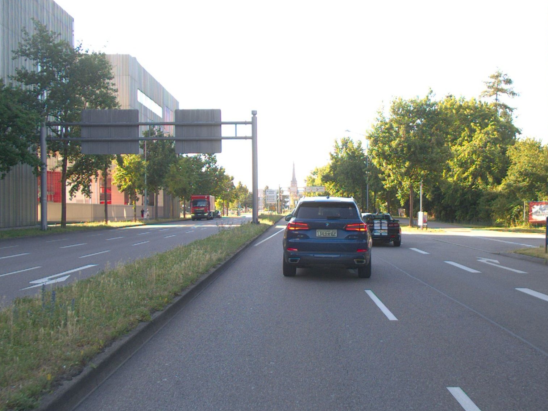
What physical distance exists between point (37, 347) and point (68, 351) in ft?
1.00

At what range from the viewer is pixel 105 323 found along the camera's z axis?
6446mm

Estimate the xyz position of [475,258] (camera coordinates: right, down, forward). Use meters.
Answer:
(6.39, 1.61, 18.25)

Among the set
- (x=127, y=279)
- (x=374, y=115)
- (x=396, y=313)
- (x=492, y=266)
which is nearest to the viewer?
(x=396, y=313)

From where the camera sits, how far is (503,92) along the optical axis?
225ft

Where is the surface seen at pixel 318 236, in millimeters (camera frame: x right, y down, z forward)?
(890, 596, 11787)

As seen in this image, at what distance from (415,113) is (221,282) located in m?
34.1

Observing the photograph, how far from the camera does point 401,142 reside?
40.9 metres

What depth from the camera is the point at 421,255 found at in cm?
1926

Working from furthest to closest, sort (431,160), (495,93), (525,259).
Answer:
(495,93) → (431,160) → (525,259)

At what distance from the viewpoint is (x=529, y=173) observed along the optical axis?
45069mm

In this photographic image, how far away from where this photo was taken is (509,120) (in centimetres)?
5945

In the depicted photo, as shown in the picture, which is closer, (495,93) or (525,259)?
(525,259)

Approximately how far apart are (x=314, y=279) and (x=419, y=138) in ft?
102

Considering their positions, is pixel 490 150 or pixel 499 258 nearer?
pixel 499 258

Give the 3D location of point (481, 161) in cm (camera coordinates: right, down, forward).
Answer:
(1974, -402, 5457)

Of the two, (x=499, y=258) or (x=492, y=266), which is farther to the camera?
(x=499, y=258)

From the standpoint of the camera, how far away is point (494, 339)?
6.72m

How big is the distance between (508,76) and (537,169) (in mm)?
25235

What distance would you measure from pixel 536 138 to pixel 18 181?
44374 mm

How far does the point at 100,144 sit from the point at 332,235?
3329 cm

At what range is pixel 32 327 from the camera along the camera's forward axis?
20.1 ft

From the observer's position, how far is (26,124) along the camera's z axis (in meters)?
33.4
